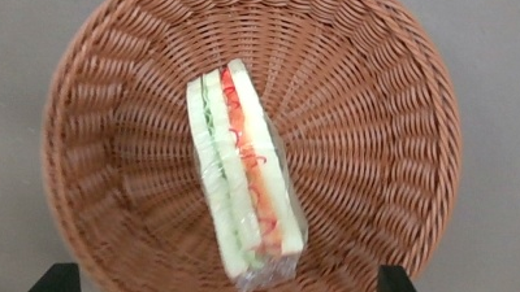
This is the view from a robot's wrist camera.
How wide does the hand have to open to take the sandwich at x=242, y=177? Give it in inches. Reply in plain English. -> The width across the sandwich at x=242, y=177 works out to 2.1 in.
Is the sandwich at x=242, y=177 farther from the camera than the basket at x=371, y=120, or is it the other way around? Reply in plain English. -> Between the basket at x=371, y=120 and the sandwich at x=242, y=177, the one that lies farther from the camera is the basket.
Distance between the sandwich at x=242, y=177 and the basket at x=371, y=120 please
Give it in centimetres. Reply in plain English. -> Between the sandwich at x=242, y=177 and the basket at x=371, y=120, the distance is 13.2 cm.
